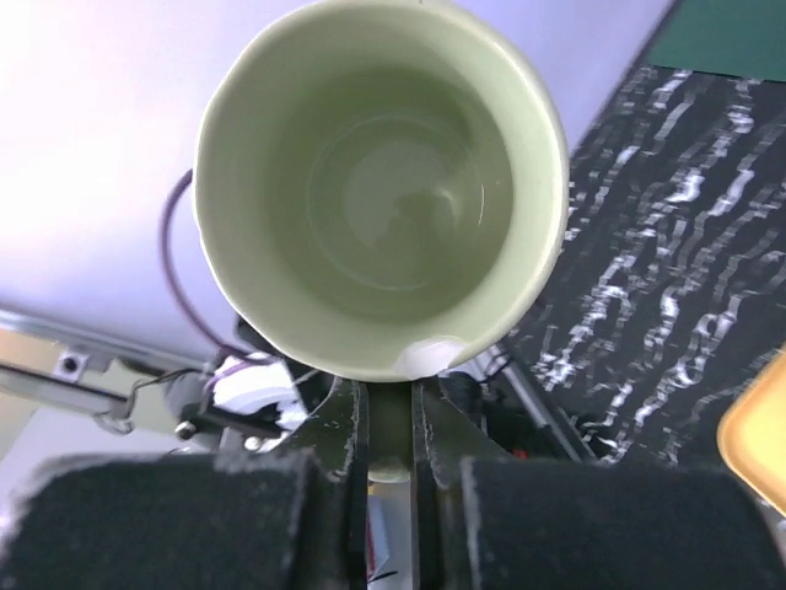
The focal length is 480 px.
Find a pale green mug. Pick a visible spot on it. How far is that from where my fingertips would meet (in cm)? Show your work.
Where the fingertips would meet: pixel (392, 363), depth ≈ 14.9 cm
Pale green mug: pixel (381, 171), depth ≈ 15.3 cm
Forward = object depth - fingertip depth = 15.3 - 14.9 = 0.4 cm
Right of the fingertips ≈ -0.3 cm
Down from the fingertips ≈ -6.0 cm
Straight-line distance = sqrt(forward^2 + right^2 + down^2) = sqrt(0.4^2 + (-0.3)^2 + (-6.0)^2) = 6.0 cm
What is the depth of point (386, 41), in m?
0.111
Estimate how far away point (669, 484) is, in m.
0.033
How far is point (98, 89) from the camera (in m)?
0.611
